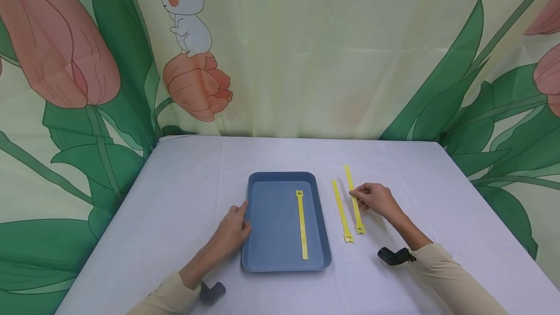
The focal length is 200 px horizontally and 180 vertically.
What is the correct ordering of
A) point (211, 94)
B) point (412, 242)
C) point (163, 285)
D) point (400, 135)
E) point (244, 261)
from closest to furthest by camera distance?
point (163, 285) < point (412, 242) < point (244, 261) < point (211, 94) < point (400, 135)

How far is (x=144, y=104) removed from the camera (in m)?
0.65

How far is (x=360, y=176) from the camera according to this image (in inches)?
24.82

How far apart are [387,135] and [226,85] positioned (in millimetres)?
611

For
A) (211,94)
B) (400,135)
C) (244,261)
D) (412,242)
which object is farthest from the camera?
(400,135)

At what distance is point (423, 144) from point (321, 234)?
0.56m

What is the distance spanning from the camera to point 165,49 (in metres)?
0.66

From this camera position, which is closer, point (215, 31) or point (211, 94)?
point (215, 31)

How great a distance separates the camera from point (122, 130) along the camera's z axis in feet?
1.88

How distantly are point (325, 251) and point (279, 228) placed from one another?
11.8cm

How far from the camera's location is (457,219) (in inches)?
21.33

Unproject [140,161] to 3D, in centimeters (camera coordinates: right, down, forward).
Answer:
(-43.1, 1.3, 64.3)

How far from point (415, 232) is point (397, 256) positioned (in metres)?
0.07

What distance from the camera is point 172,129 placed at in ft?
2.50

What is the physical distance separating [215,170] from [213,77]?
0.31 m

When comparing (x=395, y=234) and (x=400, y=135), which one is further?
(x=400, y=135)

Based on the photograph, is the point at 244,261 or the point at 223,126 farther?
the point at 223,126

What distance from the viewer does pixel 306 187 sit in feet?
1.94

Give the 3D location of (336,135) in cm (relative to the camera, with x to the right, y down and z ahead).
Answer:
(22.1, -9.0, 76.6)

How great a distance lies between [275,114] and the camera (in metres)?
0.69

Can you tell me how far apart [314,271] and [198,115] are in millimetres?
602

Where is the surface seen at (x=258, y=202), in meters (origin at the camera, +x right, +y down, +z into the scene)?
(-0.052, 0.135, 0.556)

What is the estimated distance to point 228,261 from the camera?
44.9 cm
